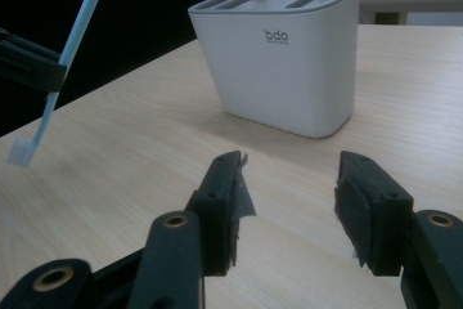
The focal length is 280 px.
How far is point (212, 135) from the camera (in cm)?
29.1
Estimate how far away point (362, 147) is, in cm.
23.6
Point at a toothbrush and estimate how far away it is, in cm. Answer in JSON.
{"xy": [63, 58], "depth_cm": 21.2}
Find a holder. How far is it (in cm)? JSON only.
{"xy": [282, 63], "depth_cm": 21.7}
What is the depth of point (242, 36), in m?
0.226
